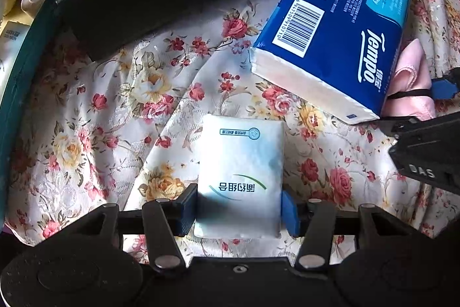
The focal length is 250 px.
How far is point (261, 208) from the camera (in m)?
0.134
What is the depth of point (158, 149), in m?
0.166
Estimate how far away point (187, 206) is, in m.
0.115
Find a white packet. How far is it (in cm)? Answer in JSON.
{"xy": [240, 181], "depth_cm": 13.6}
